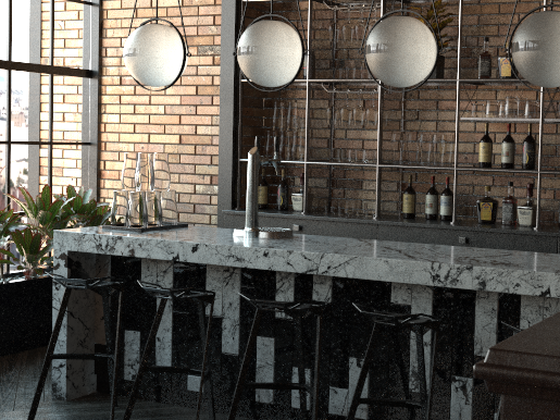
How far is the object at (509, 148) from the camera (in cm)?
629.4
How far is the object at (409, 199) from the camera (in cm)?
657.8
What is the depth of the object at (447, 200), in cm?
646.3
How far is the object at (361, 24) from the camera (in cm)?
658.6
